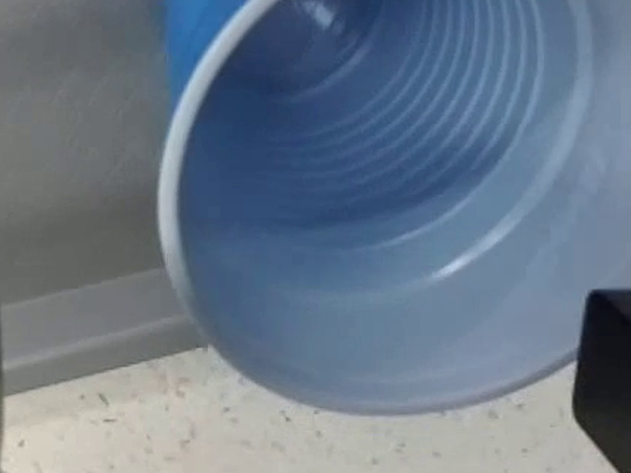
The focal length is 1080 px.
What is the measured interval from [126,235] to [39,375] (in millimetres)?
47

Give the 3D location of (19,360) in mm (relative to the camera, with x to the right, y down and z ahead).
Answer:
(-83, 35, 296)

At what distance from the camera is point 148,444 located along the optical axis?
0.340 meters

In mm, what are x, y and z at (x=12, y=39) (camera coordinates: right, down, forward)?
(-77, -51, 268)

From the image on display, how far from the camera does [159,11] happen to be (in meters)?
0.276

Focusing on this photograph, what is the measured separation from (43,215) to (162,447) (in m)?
0.092

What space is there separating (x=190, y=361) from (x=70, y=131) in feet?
0.284

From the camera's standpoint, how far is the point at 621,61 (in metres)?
0.216

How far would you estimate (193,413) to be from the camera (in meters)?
0.340

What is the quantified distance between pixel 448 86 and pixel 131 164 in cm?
8.7

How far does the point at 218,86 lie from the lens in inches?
11.32

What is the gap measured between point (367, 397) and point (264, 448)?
150 mm

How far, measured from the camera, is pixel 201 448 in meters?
0.347

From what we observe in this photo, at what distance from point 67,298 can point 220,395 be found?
6.3cm

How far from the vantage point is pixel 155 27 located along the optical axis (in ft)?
0.911

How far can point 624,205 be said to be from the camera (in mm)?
220

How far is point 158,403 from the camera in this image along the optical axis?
0.334m

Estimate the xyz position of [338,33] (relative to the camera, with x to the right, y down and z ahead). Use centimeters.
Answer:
(0.5, -5.4, 29.0)
